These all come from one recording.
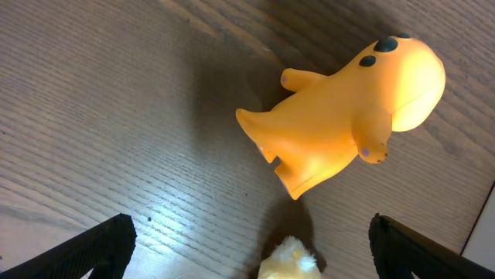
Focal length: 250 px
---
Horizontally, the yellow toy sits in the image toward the right.
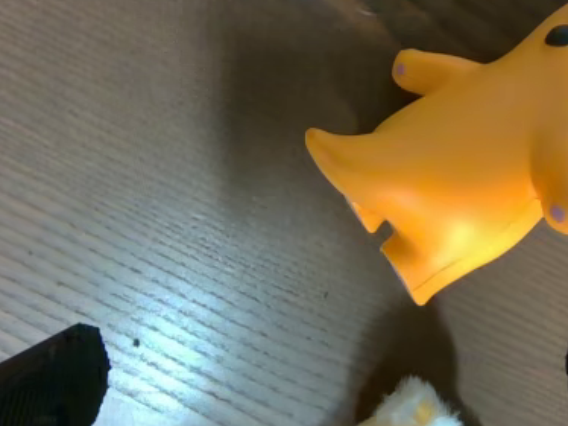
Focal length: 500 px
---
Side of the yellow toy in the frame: right.
